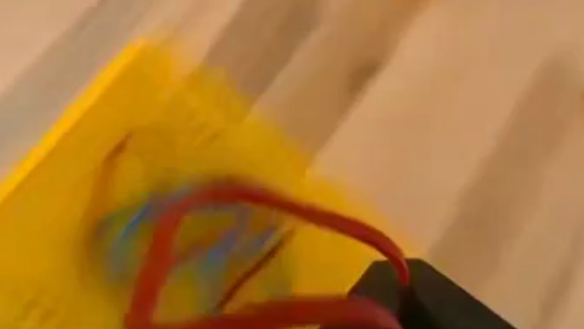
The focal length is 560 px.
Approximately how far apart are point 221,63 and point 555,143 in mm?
228

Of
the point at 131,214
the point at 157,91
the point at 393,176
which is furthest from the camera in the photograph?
the point at 393,176

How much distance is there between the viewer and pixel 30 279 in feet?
0.779

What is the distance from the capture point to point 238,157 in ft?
0.822

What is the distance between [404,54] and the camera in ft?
1.086

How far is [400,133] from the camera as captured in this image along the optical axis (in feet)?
1.064

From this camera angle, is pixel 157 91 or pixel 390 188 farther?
pixel 390 188

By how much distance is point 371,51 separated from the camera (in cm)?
32.3

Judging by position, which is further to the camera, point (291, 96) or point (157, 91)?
point (291, 96)

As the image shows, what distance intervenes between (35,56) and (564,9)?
33.2 cm

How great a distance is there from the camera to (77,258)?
0.250 metres

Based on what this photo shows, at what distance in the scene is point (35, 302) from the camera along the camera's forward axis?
23.4 centimetres

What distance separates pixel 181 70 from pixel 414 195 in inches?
6.22

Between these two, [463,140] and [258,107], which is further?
[463,140]

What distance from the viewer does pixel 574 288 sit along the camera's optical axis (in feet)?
1.171

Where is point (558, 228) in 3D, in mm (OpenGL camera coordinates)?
(178, -43, -358)

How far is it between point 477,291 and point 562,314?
0.072m

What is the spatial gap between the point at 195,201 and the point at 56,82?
82 millimetres

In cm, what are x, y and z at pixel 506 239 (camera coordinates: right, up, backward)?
(13.6, -4.7, -34.2)

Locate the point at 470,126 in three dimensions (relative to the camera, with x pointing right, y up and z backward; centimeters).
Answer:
(11.1, 2.4, -34.2)

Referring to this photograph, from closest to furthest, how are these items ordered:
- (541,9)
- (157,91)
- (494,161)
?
1. (157,91)
2. (494,161)
3. (541,9)

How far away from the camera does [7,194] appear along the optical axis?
0.665 feet

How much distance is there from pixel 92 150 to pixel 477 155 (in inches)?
8.71
